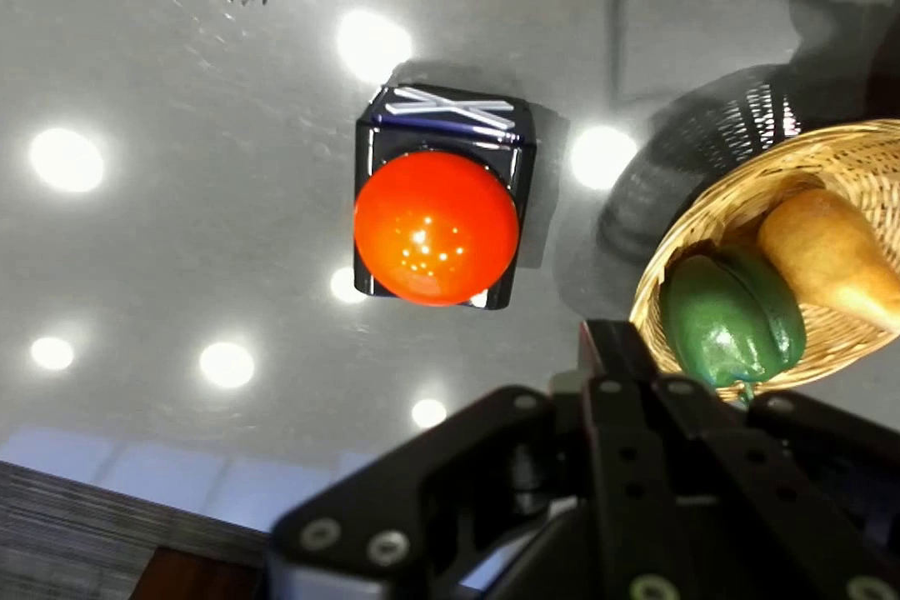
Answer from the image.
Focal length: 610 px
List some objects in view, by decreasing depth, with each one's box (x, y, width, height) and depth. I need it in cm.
1. green bell pepper: [660, 247, 146, 141], 36.3 cm
2. black box: [354, 84, 183, 226], 32.0 cm
3. orange ball: [353, 151, 166, 155], 30.6 cm

